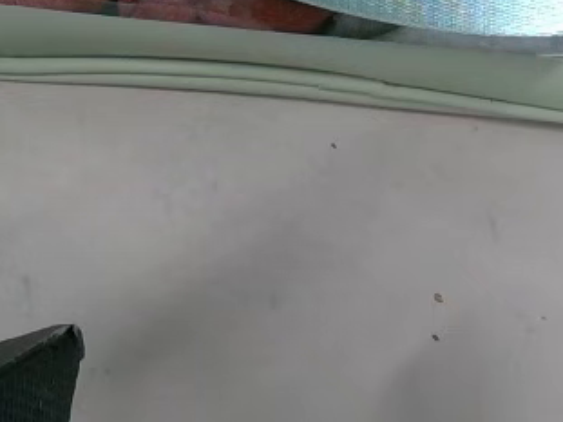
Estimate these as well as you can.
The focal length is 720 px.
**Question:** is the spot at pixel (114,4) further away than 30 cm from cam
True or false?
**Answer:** false

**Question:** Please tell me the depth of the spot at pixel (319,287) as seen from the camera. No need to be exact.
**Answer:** ~17 cm

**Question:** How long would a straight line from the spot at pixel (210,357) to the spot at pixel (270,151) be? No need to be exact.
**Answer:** ~6 cm

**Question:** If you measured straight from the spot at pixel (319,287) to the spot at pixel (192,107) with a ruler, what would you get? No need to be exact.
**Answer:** ~6 cm

